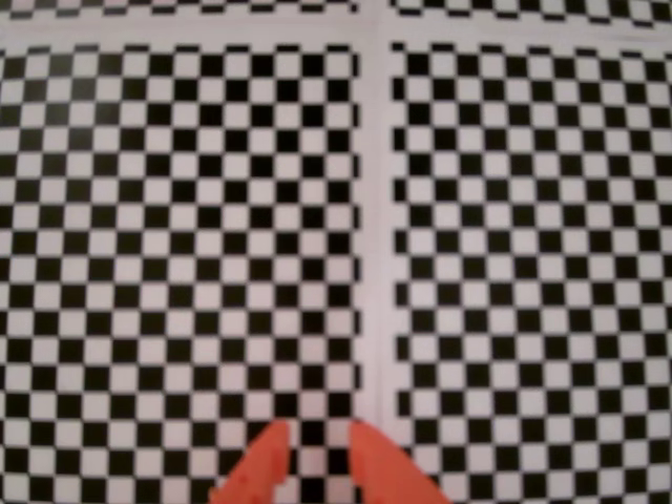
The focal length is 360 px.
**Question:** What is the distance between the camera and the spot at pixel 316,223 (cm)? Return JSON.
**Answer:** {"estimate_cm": 9.2}

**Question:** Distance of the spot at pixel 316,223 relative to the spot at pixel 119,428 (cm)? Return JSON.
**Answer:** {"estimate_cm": 7.0}

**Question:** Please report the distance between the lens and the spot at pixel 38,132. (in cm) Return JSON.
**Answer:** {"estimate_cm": 9.1}

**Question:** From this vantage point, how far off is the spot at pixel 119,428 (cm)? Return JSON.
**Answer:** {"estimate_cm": 8.9}

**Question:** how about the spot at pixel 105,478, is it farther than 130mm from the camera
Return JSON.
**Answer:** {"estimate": false}

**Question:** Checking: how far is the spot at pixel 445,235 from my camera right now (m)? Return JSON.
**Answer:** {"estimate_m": 0.092}

